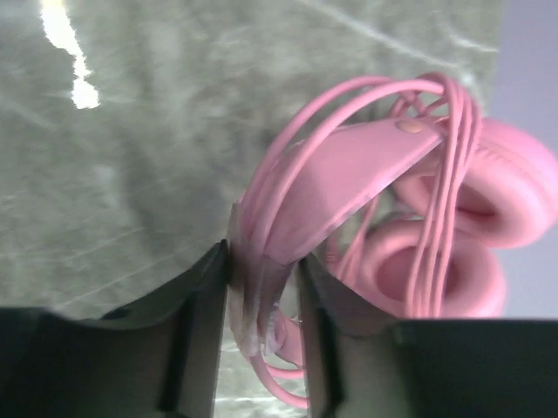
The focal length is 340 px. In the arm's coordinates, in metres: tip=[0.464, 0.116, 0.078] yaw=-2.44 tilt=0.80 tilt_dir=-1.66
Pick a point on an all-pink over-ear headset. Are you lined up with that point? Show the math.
All-pink over-ear headset: pixel (477, 178)
Spot straight below the gripper: (203, 210)
Gap right in the picture ≈ 0.117 m
Gap up in the picture ≈ 0.023 m
Picture right, in the arm's axes = (cos(yaw), sin(yaw)) = (cos(-2.44), sin(-2.44)) = (-0.764, -0.645)
Picture up, in the arm's axes = (-sin(yaw), cos(yaw)) = (0.645, -0.764)
Move = gap right × picture right + gap up × picture up = 0.117 × (-0.764, -0.645) + 0.023 × (0.645, -0.764) = (-0.075, -0.093) m
New position = tip + move = (0.464, 0.116) + (-0.075, -0.093) = (0.389, 0.023) m
Distance to move = √((-0.075)² + (-0.093)²) = 0.119 m
Lined up (within 0.02 m)? 0.119 ≥ 0.02, so no
